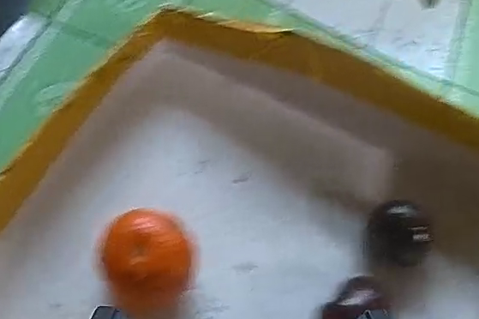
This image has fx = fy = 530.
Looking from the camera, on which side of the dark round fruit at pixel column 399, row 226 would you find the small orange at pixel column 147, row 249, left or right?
left
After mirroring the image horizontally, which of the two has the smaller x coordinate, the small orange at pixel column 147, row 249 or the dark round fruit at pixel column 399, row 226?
the dark round fruit
